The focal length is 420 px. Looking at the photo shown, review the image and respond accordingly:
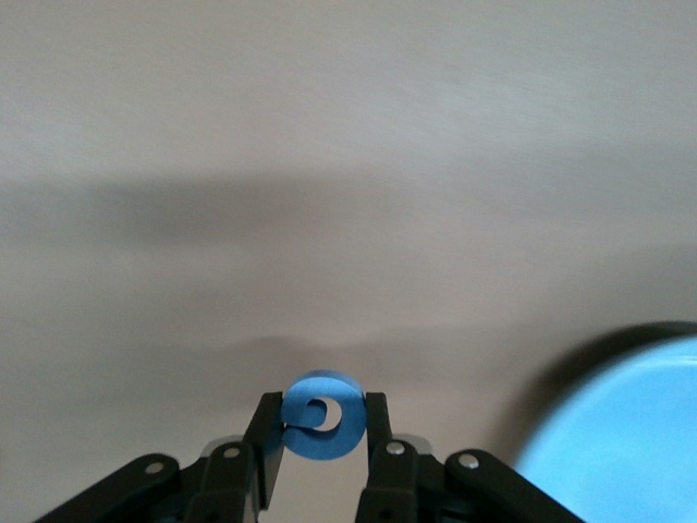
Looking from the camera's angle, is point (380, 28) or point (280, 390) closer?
point (380, 28)

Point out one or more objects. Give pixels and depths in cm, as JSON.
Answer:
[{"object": "blue plate", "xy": [627, 436], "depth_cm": 22.7}]

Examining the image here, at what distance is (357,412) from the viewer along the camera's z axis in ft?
0.478

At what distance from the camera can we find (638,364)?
0.197 m

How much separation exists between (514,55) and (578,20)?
3.1cm

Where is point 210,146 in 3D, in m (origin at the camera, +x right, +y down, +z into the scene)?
(-0.062, -0.051, 0.184)

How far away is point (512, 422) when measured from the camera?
224mm

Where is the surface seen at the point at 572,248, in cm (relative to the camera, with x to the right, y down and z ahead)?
(10.8, -0.7, 20.5)

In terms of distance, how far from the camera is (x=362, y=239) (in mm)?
198

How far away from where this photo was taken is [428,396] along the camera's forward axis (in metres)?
0.218

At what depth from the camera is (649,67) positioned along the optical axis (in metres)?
0.187

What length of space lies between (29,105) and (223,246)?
99mm

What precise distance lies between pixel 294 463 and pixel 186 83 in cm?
19.3

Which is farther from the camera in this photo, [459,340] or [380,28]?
[459,340]

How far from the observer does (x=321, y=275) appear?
201 mm

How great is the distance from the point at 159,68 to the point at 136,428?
17.3 cm

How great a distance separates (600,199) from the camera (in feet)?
0.655
